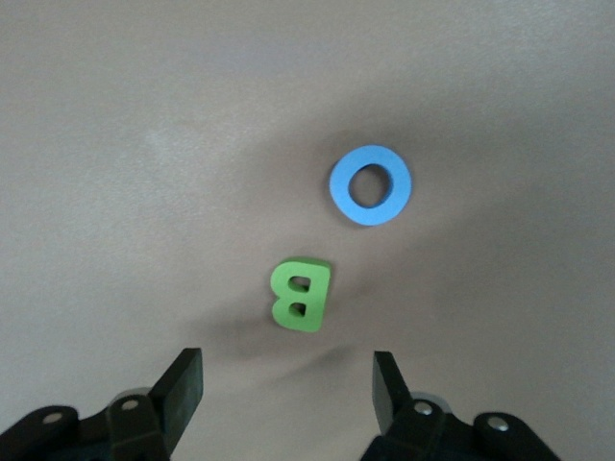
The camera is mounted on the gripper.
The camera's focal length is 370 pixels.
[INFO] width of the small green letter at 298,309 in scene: 2.4 centimeters
